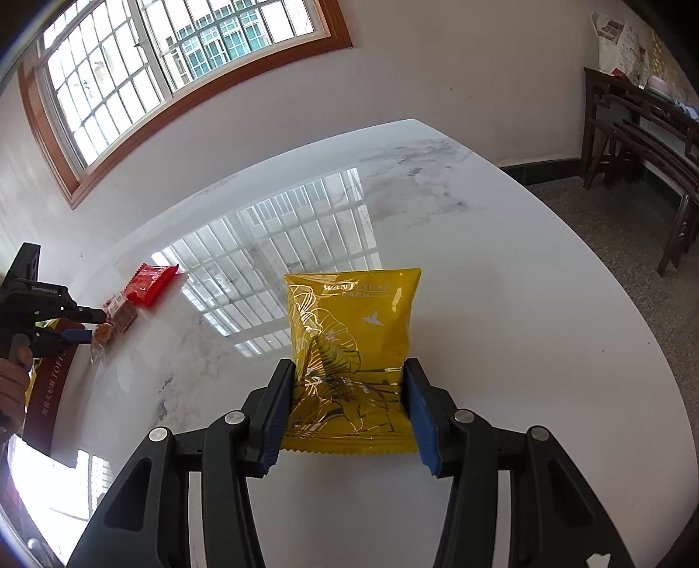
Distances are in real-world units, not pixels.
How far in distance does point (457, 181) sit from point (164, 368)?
311mm

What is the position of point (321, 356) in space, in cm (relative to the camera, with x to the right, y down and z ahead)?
(-1.0, 2.4, 10.4)

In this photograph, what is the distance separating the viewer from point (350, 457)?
4.22 inches

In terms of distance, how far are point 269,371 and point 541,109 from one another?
1.675m

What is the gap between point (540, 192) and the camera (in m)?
1.171

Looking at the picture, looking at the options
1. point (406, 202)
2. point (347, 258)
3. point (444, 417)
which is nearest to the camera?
point (444, 417)

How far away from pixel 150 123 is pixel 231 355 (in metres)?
1.161

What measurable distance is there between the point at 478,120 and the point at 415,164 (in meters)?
1.082

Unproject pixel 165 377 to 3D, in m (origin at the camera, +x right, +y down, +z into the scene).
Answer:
(-0.140, 0.062, 0.165)

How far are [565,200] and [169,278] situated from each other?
1736 mm

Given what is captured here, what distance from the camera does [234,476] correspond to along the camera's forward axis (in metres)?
0.051

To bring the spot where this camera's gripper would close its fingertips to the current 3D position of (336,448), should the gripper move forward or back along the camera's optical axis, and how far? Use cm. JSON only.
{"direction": "back", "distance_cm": 3.8}

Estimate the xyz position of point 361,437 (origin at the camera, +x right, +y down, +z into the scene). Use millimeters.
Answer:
(5, 53, 92)

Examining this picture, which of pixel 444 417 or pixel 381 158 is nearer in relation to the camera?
pixel 444 417

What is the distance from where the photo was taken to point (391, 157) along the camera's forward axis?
304mm

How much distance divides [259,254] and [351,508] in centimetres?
20.9

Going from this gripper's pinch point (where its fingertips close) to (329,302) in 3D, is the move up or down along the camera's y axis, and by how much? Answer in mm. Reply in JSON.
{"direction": "up", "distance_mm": 34}

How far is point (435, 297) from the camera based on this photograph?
0.502 ft

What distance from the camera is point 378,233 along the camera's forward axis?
0.674 ft

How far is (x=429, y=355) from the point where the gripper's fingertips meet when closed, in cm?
4.1

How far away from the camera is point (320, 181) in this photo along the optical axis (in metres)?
0.304

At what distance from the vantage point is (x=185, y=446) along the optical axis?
0.064 m

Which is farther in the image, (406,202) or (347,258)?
(406,202)

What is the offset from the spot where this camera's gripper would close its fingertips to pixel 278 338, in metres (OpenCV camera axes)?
(-0.045, -0.010, 0.034)

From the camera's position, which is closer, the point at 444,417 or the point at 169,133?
the point at 444,417

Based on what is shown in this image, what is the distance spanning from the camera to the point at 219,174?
942mm

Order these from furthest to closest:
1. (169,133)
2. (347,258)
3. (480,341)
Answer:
(169,133) > (347,258) > (480,341)
